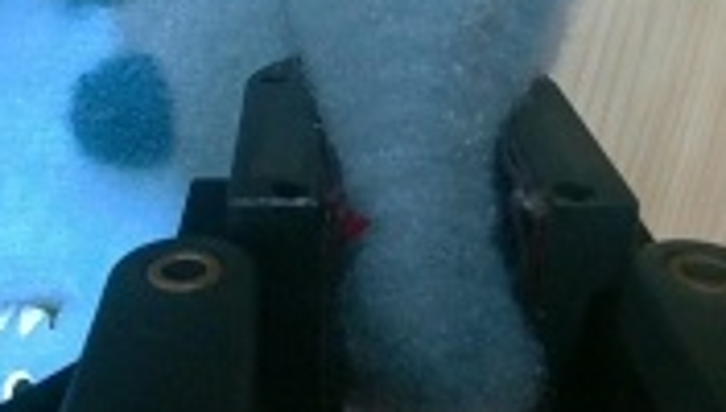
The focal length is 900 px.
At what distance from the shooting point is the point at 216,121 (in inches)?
3.82

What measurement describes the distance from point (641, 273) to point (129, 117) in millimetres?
55

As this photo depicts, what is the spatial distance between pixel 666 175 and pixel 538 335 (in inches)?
6.15

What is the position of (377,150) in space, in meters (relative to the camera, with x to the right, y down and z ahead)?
(0.001, -0.005, 0.085)

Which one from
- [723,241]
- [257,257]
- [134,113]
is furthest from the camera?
[723,241]

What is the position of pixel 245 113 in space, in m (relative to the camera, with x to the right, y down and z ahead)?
(-0.012, -0.009, 0.088)

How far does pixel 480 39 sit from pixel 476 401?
3.4 cm

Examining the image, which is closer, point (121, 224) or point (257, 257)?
point (257, 257)

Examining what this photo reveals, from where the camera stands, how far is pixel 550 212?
77 mm

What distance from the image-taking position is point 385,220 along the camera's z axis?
0.269ft

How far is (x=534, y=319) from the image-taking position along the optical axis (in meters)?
0.081

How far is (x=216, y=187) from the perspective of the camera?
8.7cm

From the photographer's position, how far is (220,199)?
0.086 m

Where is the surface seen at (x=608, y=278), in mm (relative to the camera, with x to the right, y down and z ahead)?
(21, 6, 79)

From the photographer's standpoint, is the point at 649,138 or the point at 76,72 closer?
the point at 76,72

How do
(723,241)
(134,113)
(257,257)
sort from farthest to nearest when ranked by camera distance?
(723,241) → (134,113) → (257,257)

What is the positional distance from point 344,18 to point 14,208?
43 mm

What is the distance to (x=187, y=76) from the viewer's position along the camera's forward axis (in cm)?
9.6

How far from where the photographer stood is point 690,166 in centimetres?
22.3

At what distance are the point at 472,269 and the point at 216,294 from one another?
0.024m

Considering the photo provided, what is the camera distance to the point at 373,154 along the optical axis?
84 mm

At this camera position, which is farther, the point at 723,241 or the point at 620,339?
the point at 723,241
